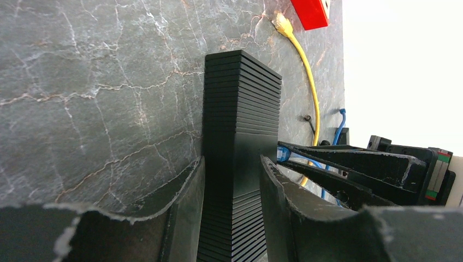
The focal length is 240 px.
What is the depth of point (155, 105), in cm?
12.4
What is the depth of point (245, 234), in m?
0.15
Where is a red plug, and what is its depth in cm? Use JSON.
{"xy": [315, 19], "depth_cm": 31.0}
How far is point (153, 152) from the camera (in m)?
0.12
